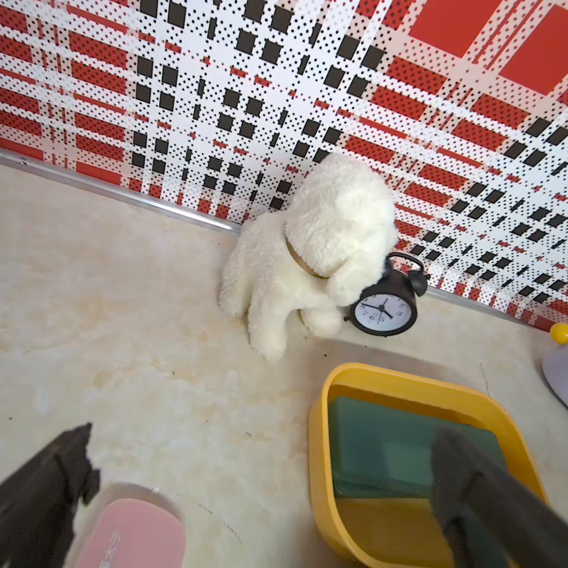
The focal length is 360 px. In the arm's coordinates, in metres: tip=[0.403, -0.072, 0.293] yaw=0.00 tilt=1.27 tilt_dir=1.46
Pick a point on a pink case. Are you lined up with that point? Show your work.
Pink case: at (136, 537)
Where the gripper would land if lowered straight down: (141, 563)
Error right in the image ≈ -0.008 m
Error up in the image ≈ 0.013 m
Image right, in the arm's axes = (cos(yaw), sin(yaw)) = (cos(0.00), sin(0.00)) = (1.000, 0.000)
Image up, in the arm's axes = (-sin(yaw), cos(yaw)) = (0.000, 1.000)
Move = error right × image right + error up × image up = -0.008 × (1.000, 0.000) + 0.013 × (0.000, 1.000) = (-0.008, 0.013) m
Goal = tip + move = (0.403, -0.072) + (-0.008, 0.013) = (0.395, -0.059) m
Length of the move = √((-0.008)² + 0.013²) = 0.015 m
Lined up (within 0.02 m)? 0.015 < 0.02, so yes
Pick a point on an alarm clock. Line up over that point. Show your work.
Alarm clock: at (384, 312)
Where the gripper would land if lowered straight down: (141, 563)
Error right in the image ≈ 0.263 m
Error up in the image ≈ 0.248 m
Image right, in the arm's axes = (cos(yaw), sin(yaw)) = (cos(0.00), sin(0.00)) = (1.000, 0.000)
Image up, in the arm's axes = (-sin(yaw), cos(yaw)) = (0.000, 1.000)
Move = error right × image right + error up × image up = 0.263 × (1.000, 0.000) + 0.248 × (0.000, 1.000) = (0.263, 0.248) m
Goal = tip + move = (0.403, -0.072) + (0.263, 0.248) = (0.666, 0.176) m
Length of the move = √(0.263² + 0.248²) = 0.361 m
Already lined up (within 0.02 m)? 0.361 ≥ 0.02, so no
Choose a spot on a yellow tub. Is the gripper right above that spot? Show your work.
Yellow tub: at (384, 533)
Where the gripper would land if lowered straight down: (141, 563)
Error right in the image ≈ 0.224 m
Error up in the image ≈ 0.025 m
Image right, in the arm's axes = (cos(yaw), sin(yaw)) = (cos(0.00), sin(0.00)) = (1.000, 0.000)
Image up, in the arm's axes = (-sin(yaw), cos(yaw)) = (0.000, 1.000)
Move = error right × image right + error up × image up = 0.224 × (1.000, 0.000) + 0.025 × (0.000, 1.000) = (0.224, 0.025) m
Goal = tip + move = (0.403, -0.072) + (0.224, 0.025) = (0.627, -0.047) m
Length of the move = √(0.224² + 0.025²) = 0.225 m
Lined up (within 0.02 m)? 0.225 ≥ 0.02, so no
